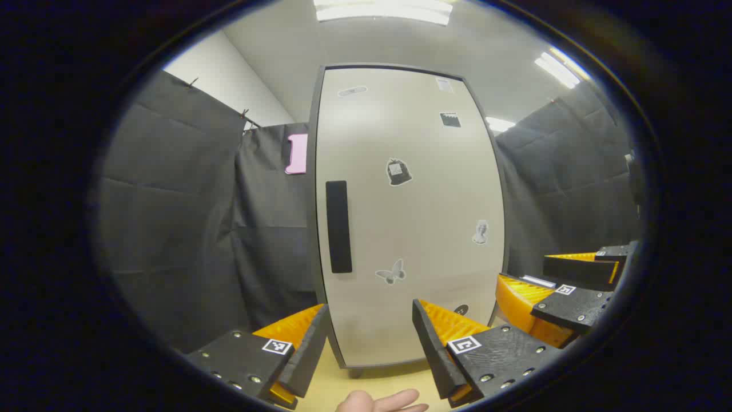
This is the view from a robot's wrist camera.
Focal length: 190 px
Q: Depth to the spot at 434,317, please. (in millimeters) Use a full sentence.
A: The spot at 434,317 sits 98 millimeters from the camera.
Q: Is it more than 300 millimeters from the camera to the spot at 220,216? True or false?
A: True
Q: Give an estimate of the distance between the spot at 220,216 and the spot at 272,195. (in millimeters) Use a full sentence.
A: The Euclidean distance from the spot at 220,216 to the spot at 272,195 measures 340 millimeters.
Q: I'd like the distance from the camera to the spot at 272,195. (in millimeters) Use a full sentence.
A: Looking through the camera, the spot at 272,195 is about 755 millimeters away.
